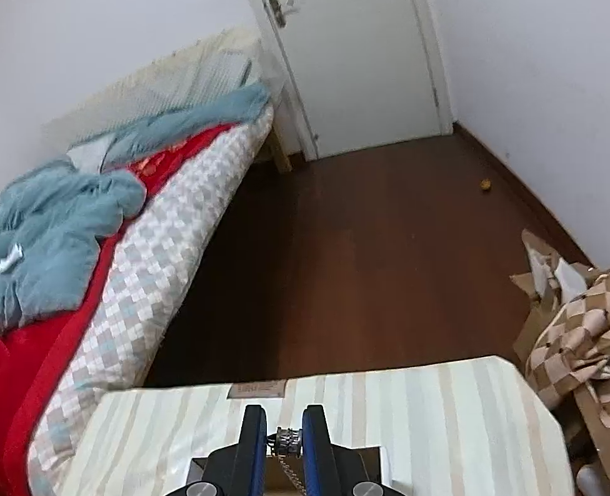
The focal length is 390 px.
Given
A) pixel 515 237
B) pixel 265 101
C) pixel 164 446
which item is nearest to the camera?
pixel 164 446

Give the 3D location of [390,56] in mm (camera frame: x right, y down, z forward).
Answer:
(484, -1103, 1968)

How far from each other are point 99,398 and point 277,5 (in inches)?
81.62

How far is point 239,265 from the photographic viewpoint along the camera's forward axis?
1.56m

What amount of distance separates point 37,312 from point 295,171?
1.80 metres

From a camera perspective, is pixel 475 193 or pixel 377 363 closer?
pixel 377 363

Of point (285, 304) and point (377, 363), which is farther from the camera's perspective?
point (285, 304)

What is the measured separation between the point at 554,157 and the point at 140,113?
2105 mm

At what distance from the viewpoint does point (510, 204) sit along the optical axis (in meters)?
1.42

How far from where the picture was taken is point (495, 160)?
1623 mm

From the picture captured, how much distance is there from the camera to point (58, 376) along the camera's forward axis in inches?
19.54

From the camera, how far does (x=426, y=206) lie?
156.0cm

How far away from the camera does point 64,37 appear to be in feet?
6.03

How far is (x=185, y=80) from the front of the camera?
1.97 m

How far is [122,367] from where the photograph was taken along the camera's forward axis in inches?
22.06

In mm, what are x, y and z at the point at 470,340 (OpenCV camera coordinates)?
(449, 232, 948)

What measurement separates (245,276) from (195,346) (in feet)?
1.20
